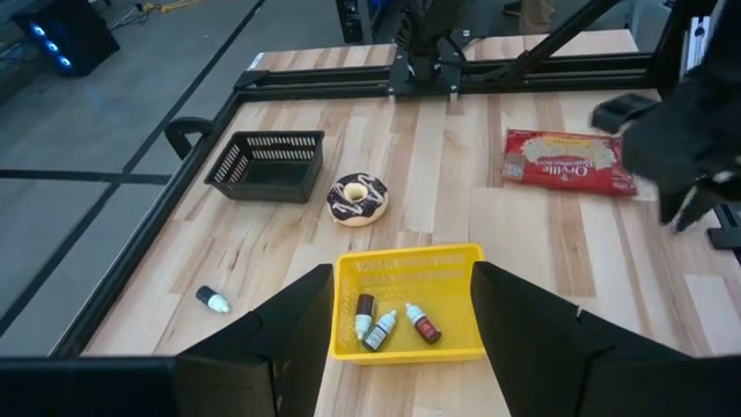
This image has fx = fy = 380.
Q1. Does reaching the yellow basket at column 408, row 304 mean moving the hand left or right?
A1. right

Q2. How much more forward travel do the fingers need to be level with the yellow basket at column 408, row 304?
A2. approximately 25.8 centimetres

